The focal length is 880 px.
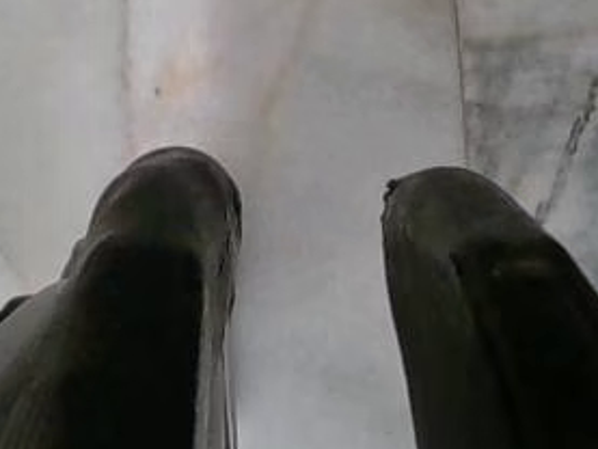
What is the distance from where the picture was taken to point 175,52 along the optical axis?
2.078ft

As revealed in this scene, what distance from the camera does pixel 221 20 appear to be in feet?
2.076

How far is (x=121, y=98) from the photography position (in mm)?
635

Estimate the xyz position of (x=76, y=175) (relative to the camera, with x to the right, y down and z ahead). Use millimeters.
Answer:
(-166, -36, 639)

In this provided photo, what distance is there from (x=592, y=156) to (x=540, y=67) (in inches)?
3.08

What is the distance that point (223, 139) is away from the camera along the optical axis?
0.645m

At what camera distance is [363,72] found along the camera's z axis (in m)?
0.646

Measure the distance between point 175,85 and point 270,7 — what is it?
91mm

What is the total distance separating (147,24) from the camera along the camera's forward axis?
629mm

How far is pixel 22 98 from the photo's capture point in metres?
0.629

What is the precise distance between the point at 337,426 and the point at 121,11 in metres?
0.350

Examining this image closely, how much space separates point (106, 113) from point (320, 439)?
0.293m

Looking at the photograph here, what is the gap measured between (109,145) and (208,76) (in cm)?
9.0

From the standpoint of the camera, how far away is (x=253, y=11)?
63.4 cm

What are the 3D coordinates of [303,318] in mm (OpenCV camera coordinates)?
(2, 70, 667)

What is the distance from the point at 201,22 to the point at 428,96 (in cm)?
17.7

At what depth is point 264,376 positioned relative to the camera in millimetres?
670

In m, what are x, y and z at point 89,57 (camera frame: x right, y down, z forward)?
(-0.155, -0.123, 0.629)
